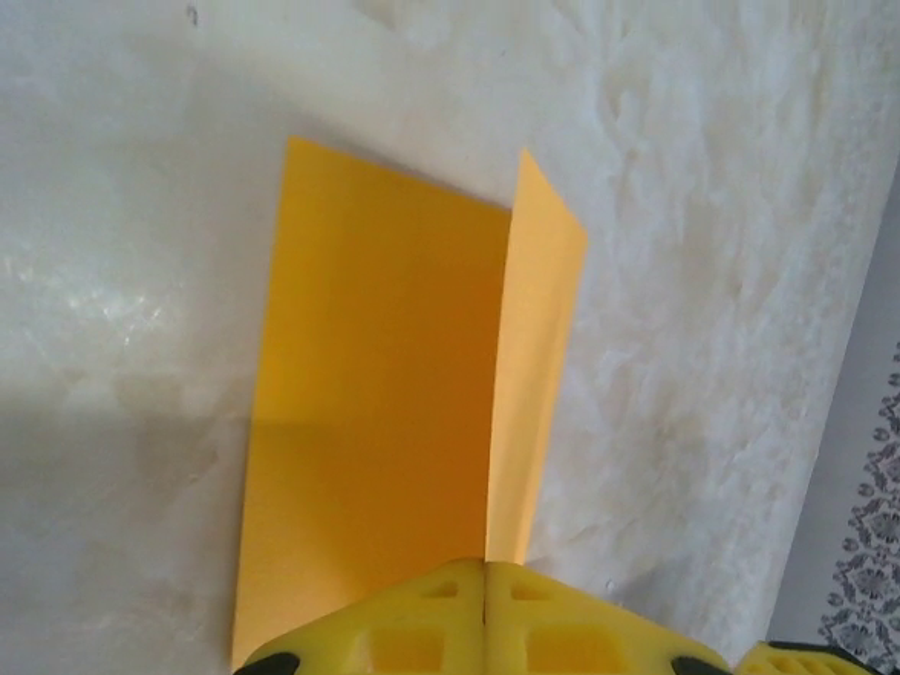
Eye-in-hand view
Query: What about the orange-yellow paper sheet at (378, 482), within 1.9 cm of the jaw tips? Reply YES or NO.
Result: NO
